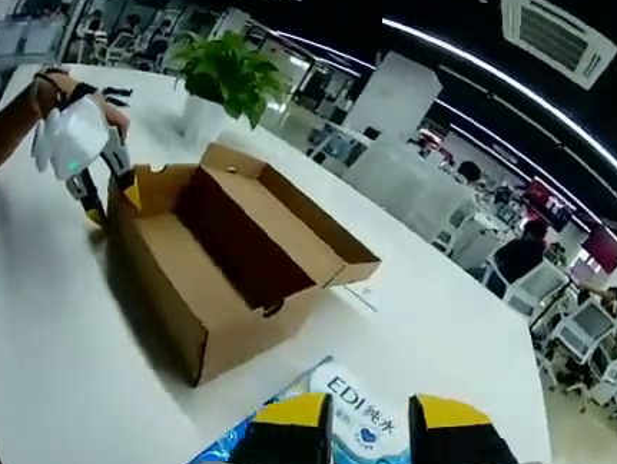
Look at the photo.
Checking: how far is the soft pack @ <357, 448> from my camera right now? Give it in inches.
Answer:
7.6
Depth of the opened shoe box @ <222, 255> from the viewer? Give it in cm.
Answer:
43.9
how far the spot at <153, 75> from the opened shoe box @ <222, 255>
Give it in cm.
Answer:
163.3
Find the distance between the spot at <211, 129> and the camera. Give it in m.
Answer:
0.822
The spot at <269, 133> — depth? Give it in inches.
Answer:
50.6
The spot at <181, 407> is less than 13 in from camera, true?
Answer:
Yes
